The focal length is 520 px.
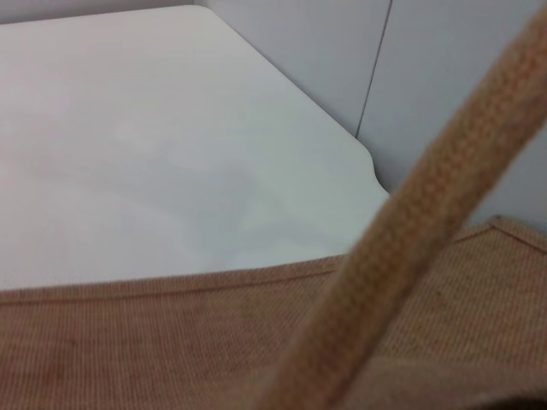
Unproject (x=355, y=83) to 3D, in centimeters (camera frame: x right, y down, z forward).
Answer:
(7.5, -12.2, 51.3)

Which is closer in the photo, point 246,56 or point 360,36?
point 360,36

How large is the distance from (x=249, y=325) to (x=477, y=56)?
0.26 meters

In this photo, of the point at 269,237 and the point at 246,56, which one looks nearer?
the point at 269,237

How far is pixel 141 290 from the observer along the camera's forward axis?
12.71 inches

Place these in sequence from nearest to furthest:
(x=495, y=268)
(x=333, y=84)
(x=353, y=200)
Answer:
(x=495, y=268) < (x=353, y=200) < (x=333, y=84)

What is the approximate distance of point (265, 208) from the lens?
41.0 cm

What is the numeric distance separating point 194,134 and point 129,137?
58 millimetres

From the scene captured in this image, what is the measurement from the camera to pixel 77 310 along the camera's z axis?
307 millimetres

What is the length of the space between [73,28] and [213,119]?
0.26 meters

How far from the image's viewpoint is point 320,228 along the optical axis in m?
0.40

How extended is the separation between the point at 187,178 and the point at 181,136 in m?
0.06

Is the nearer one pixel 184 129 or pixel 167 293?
pixel 167 293

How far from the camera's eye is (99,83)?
53.5 cm

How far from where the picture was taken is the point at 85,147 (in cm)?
44.9

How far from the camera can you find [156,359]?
0.945ft

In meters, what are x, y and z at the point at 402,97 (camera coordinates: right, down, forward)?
(0.110, -0.096, 0.463)

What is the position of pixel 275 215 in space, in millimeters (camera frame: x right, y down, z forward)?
(-3, 8, 405)

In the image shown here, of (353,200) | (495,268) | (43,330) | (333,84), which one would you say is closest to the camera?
(43,330)

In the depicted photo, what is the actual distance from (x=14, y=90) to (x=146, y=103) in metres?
0.13

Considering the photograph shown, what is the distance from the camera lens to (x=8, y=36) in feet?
1.96

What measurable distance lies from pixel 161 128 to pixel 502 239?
306 millimetres

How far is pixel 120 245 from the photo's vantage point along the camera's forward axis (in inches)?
14.31
